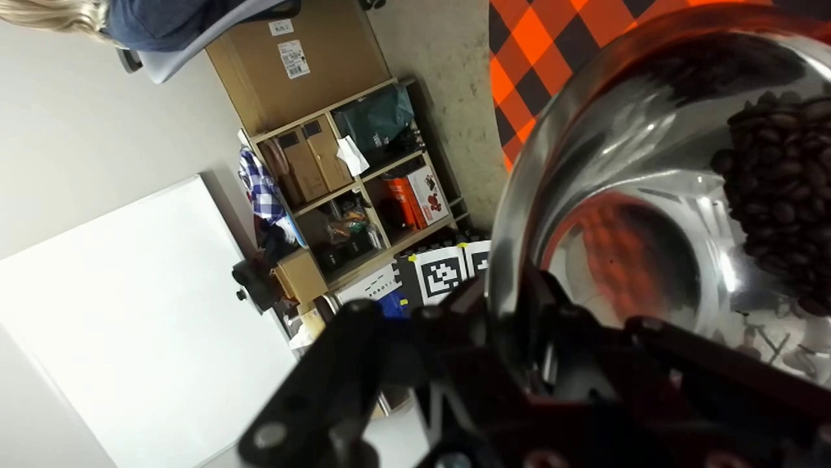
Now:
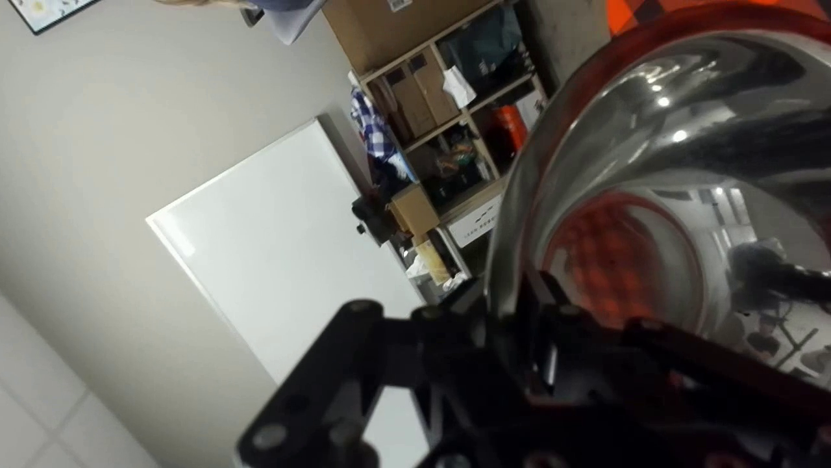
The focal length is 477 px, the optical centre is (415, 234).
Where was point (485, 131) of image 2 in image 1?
[378, 201]
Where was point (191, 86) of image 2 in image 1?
[51, 128]
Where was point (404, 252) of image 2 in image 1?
[288, 321]
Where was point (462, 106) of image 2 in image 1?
[355, 175]
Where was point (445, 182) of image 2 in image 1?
[335, 249]
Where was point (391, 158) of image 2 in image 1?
[279, 221]
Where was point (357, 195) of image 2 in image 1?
[239, 258]
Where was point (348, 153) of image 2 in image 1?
[232, 214]
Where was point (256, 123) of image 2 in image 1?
[127, 174]
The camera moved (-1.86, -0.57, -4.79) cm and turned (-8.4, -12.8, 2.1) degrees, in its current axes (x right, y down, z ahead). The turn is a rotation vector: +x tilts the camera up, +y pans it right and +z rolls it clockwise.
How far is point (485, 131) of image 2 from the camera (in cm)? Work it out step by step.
Same point in image 1: (378, 201)
Lens distortion: small
With the camera's turn undone = (378, 201) rotated by (8.4, 12.8, -2.1) degrees = (483, 128)
Parallax in y = 128 - 131 = -3 px, too small to triangulate
Estimated depth ≈ 260.2 cm
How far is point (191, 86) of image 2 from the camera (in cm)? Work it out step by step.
Same point in image 1: (51, 128)
Lens distortion: small
With the camera's turn undone = (51, 128) rotated by (8.4, 12.8, -2.1) degrees = (183, 81)
Parallax in x = 183 - 191 = -8 px, too small to triangulate
Estimated depth ≈ 248.4 cm
